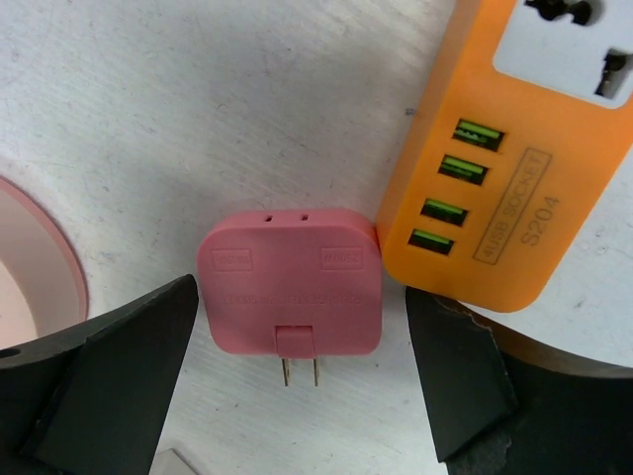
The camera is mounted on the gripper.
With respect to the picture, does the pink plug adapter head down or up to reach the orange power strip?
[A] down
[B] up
B
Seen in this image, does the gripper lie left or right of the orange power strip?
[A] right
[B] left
B
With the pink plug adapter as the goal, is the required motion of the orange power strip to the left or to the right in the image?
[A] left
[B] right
A
